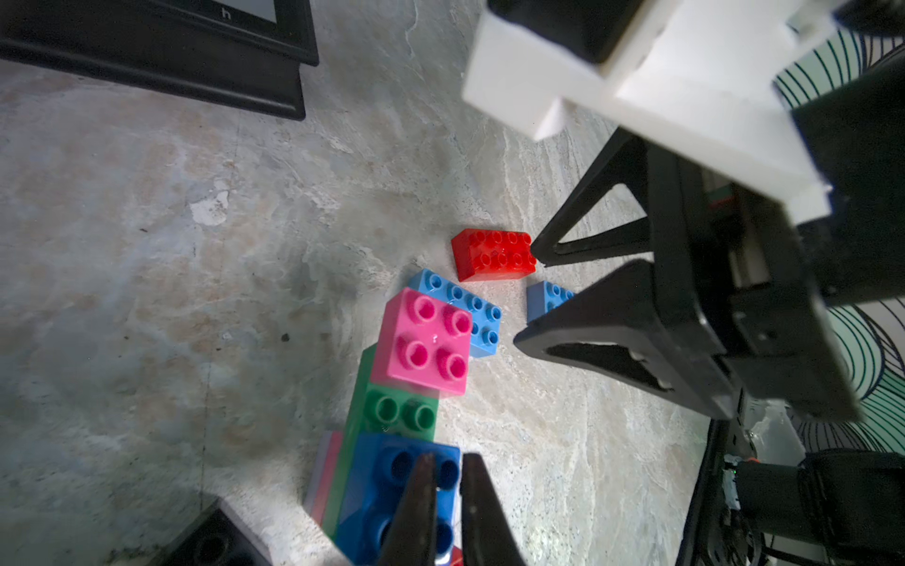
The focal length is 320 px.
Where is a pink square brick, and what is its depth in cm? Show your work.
Position in the image: (425, 328)
Opposite edges: (379, 334), (468, 353)
Size in the image = √((468 − 379)² + (353 − 334)²) = 91 px
True size ≈ 3.2 cm
Depth = focal length × true size / size in the image = 320 × 3.2 / 91 = 11.3 cm
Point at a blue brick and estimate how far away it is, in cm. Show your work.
Position in the image: (485, 321)
Opposite edges: (430, 270), (497, 345)
Size in the image = √((497 − 430)² + (345 − 270)²) = 101 px
True size ≈ 6.3 cm
Depth = focal length × true size / size in the image = 320 × 6.3 / 101 = 20.0 cm
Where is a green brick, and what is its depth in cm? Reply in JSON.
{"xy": [384, 409], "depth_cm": 10.8}
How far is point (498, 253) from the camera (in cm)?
22.6
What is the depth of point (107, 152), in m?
0.142
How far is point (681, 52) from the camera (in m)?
0.074
